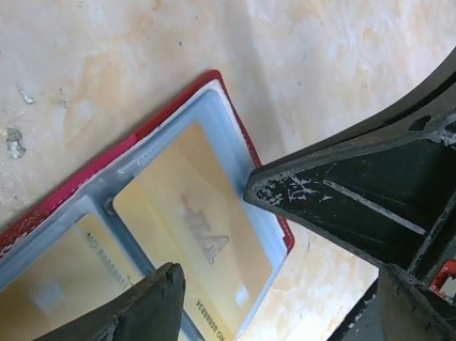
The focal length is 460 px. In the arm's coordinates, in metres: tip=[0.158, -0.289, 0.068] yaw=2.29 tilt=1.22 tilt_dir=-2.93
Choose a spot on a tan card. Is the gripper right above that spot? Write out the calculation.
Tan card: at (179, 206)
Where the gripper would land: (161, 271)
Gap right in the image: about 0.001 m
Gap up in the image: about 0.026 m
Image right, in the arm's axes = (cos(yaw), sin(yaw)) = (cos(2.29), sin(2.29)) = (-0.659, 0.752)
Image up, in the arm's axes = (-sin(yaw), cos(yaw)) = (-0.752, -0.659)
Move = gap right * image right + gap up * image up = 0.001 * (-0.659, 0.752) + 0.026 * (-0.752, -0.659) = (-0.020, -0.016) m
Target = tip + move = (0.158, -0.289) + (-0.020, -0.016) = (0.138, -0.305) m
Distance to move = sqrt((-0.020)^2 + (-0.016)^2) = 0.026 m
Lined up (within 0.02 m)? 0.026 >= 0.02, so no
